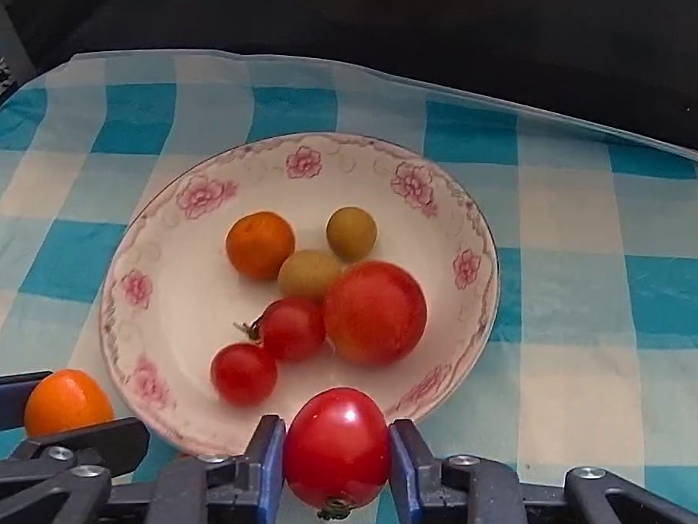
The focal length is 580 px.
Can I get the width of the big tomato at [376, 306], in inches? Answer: approx. 1.7 in
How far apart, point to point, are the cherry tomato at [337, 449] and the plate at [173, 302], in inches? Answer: approx. 7.0 in
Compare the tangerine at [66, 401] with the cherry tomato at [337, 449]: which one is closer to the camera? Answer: the cherry tomato
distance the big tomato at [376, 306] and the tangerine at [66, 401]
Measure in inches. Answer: approx. 4.9 in
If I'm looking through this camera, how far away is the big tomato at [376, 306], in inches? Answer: approx. 9.2 in
